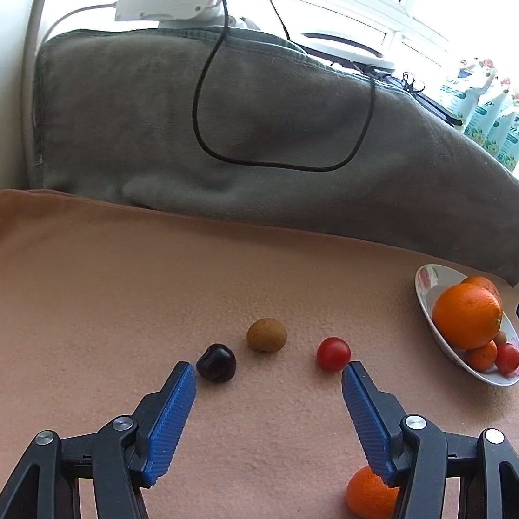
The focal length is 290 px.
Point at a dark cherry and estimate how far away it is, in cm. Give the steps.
Pixel: (216, 362)
Endpoints: (207, 380), (230, 349)
Size in pixels = √((230 - 207)² + (380 - 349)²) = 39 px
Real size ≈ 2.4 cm
Distance = focal length · real size / size in pixels = 290 · 2.4 / 39 = 17.8 cm
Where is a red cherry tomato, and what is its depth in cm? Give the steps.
Pixel: (334, 354)
Endpoints: (333, 336), (333, 372)
Size in pixels = 372 - 336 = 36 px
Real size ≈ 2.6 cm
Distance = focal length · real size / size in pixels = 290 · 2.6 / 36 = 20.9 cm
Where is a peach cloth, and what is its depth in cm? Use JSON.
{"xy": [88, 309], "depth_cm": 18.5}
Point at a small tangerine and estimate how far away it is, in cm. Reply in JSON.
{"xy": [370, 495], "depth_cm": 11.7}
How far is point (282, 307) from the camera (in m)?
0.241
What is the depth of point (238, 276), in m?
0.251
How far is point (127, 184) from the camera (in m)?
0.259
